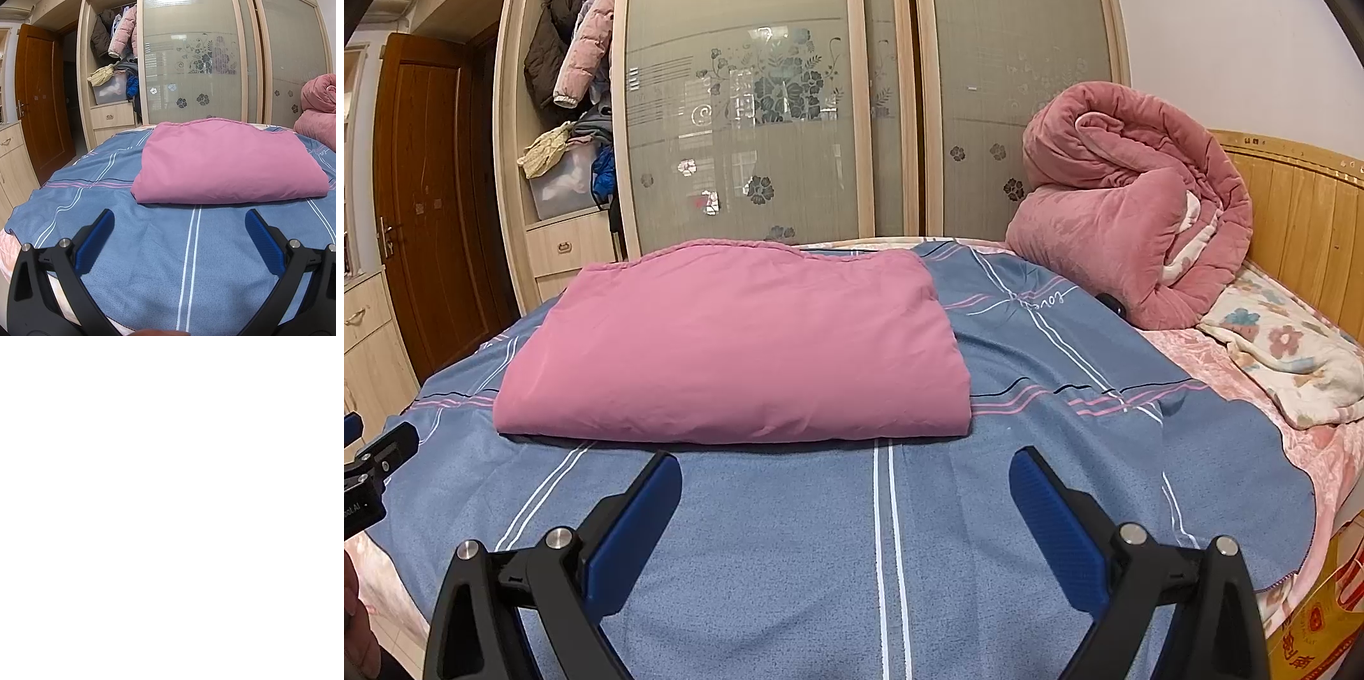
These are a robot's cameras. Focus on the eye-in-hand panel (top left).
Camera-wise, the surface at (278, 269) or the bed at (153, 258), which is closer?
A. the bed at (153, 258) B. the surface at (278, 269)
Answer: B. the surface at (278, 269)
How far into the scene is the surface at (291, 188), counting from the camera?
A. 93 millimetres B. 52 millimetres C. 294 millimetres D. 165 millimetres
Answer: C. 294 millimetres
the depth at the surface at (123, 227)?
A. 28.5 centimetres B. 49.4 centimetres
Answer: A. 28.5 centimetres
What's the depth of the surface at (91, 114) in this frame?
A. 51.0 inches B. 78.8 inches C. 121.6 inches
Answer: A. 51.0 inches
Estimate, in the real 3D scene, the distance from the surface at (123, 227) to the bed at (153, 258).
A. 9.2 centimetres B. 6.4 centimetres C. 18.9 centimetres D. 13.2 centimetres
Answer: A. 9.2 centimetres
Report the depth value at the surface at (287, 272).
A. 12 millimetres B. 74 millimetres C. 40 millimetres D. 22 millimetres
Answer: C. 40 millimetres
